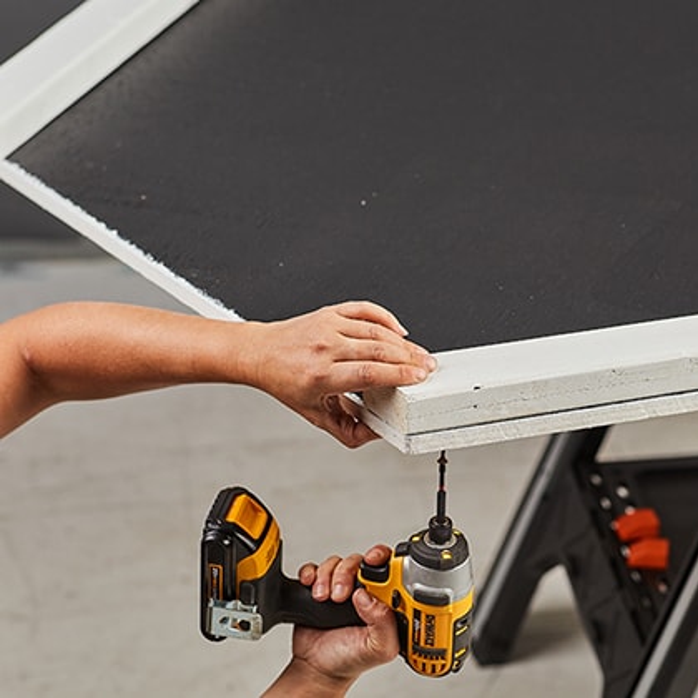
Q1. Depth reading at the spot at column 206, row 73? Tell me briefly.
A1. The spot at column 206, row 73 sits about 2.16m away.

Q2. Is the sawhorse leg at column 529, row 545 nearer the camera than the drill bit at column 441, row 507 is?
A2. no

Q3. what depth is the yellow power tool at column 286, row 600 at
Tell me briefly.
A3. Maybe 1.94m.

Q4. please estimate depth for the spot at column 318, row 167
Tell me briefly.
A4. That's 2.04m.

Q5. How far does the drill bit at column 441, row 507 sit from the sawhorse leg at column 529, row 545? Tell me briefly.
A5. Approximately 0.86m.

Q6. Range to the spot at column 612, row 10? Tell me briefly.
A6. The depth is 2.22m.

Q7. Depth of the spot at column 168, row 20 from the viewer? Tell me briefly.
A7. I'd say 2.21m.

